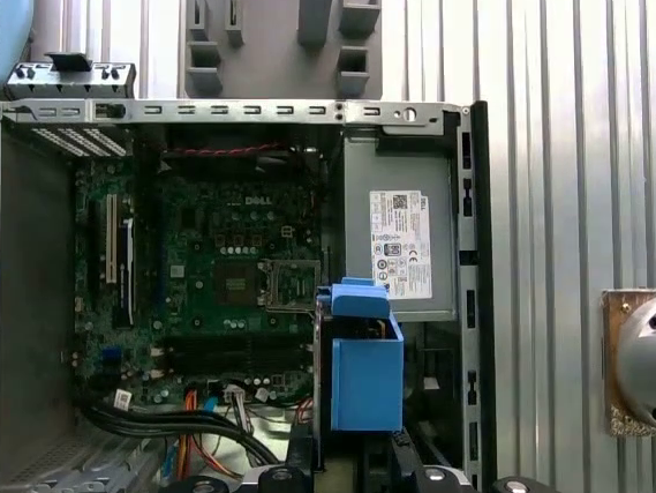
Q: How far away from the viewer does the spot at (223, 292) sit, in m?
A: 0.453 meters.
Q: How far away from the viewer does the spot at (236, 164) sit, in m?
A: 0.350 meters.
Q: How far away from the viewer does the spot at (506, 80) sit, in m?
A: 0.507 meters.
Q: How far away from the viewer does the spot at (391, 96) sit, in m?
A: 0.496 meters.
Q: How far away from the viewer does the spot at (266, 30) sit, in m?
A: 0.482 meters.
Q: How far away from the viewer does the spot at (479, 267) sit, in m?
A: 0.320 meters.
